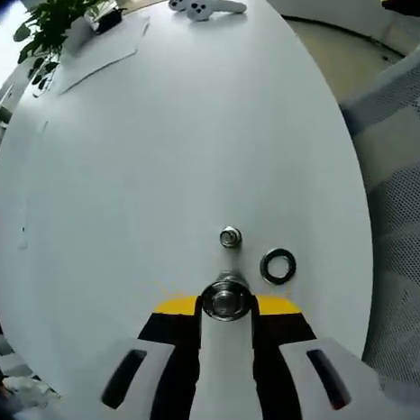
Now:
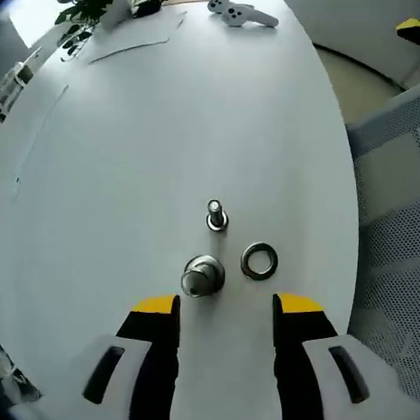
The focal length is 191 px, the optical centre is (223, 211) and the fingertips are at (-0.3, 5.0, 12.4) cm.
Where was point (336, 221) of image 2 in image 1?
[346, 212]
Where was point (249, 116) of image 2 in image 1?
[239, 119]
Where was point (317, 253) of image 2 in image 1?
[332, 247]
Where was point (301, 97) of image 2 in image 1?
[288, 86]
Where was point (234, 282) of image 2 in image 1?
[257, 289]
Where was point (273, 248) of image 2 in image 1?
[290, 252]
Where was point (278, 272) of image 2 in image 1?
[297, 274]
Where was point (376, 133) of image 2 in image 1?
[372, 107]
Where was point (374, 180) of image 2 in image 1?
[377, 158]
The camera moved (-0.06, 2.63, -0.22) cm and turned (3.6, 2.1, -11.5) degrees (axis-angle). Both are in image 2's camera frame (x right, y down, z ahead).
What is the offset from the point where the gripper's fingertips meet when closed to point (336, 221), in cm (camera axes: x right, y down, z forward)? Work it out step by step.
Match in image 1: (346, 212)
Lens distortion: too large to triangulate
Estimated depth ≈ 18.6 cm
Right of the camera ≈ 12.5 cm
Down from the camera ≈ 1.0 cm
From the fingertips = (right, down, depth) - fingertips = (12.5, 1.0, 18.6) - (-0.3, 5.0, 12.4) = (12.8, -4.0, 6.2) cm
If I closed now, would that point be between the fingertips? no
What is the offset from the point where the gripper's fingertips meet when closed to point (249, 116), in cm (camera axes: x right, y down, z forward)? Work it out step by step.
Match in image 1: (239, 119)
Lens distortion: large, but it has little effect on this depth
Corrected for the turn = (239, 119) rotated by (-3.6, -2.1, 11.5) degrees = (248, 138)
Shift in y = 138 - 116 = 22 px
Pixels from centre = 138 - 211 = -73 px
Depth = (focal length × move down - pixels from centre × move ahead) / shift = (191 × 2.63 - (-73) × (-0.22)) / 22 = (502.33 - 16.06) / 22 = 486.27 / 22 = 22.1 cm
Right of the camera ≈ 3.2 cm
Down from the camera ≈ -12.1 cm
From the fingertips = (right, down, depth) - fingertips = (3.2, -12.1, 22.1) - (-0.3, 5.0, 12.4) = (3.5, -17.1, 9.7) cm
If I closed now, would that point be between the fingertips? no
